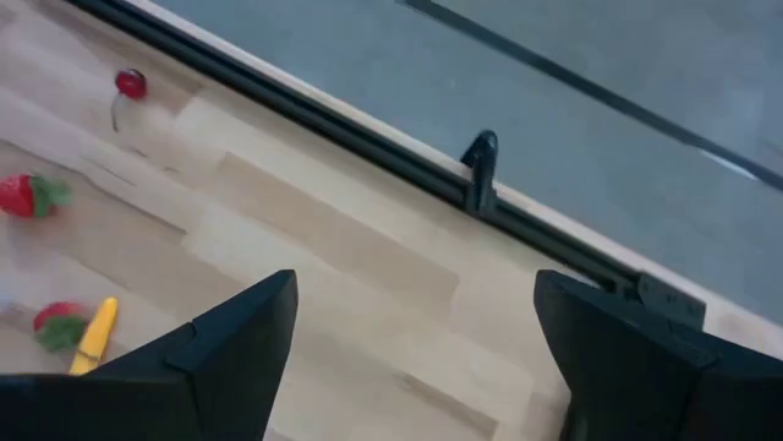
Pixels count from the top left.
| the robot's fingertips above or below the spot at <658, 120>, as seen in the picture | below |
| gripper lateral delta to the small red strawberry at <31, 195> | 266 millimeters to the left |
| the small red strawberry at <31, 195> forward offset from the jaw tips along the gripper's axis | 172 millimeters |
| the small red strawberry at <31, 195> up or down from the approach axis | down |
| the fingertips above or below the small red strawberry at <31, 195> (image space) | below |
